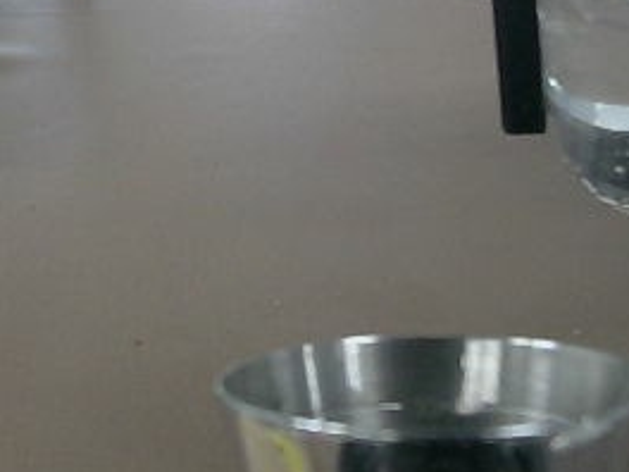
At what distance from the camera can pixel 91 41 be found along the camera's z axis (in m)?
0.907

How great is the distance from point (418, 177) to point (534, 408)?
19.97 inches

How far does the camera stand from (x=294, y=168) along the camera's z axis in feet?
2.188

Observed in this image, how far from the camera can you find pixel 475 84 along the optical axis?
74.9 cm

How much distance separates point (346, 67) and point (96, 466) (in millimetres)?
424

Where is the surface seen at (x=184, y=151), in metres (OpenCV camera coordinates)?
(-0.082, -0.054, 0.703)

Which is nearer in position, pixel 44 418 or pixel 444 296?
pixel 44 418

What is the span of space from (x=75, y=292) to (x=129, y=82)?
28.9cm

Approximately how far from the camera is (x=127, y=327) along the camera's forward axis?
0.533 metres

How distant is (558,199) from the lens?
59.9 centimetres

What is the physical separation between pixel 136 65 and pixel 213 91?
91 millimetres

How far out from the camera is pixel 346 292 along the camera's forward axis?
54.1 centimetres

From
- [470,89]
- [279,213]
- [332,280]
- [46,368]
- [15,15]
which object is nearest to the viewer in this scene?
[46,368]

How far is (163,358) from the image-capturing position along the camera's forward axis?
20.04 inches

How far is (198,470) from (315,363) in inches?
12.61

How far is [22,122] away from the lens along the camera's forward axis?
76.8 cm

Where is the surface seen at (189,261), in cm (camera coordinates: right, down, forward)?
(-6.5, 1.3, 58.3)

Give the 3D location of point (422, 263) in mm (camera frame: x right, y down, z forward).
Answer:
(55, 14, 558)

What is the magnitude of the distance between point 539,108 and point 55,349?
1.265 feet

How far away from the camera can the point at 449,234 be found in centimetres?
57.8

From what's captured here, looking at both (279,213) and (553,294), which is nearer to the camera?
(553,294)

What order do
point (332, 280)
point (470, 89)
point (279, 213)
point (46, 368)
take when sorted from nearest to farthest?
point (46, 368), point (332, 280), point (279, 213), point (470, 89)

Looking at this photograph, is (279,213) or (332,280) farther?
(279,213)
